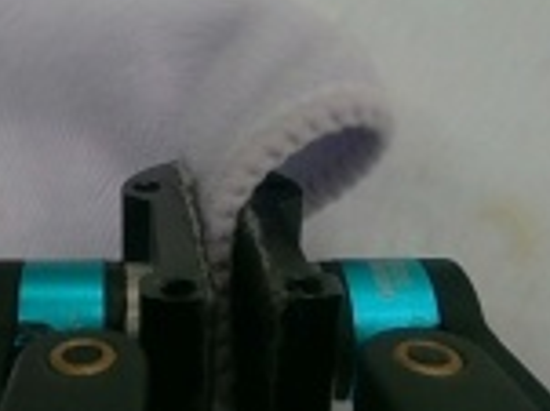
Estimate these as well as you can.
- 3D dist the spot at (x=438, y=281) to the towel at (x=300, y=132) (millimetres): 29
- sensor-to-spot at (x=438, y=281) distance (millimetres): 88
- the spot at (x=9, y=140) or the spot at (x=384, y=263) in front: spot at (x=384, y=263)
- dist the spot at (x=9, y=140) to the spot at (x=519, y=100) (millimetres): 85
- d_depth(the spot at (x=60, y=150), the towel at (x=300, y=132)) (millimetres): 28
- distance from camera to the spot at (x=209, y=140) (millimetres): 114
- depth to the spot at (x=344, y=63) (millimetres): 121
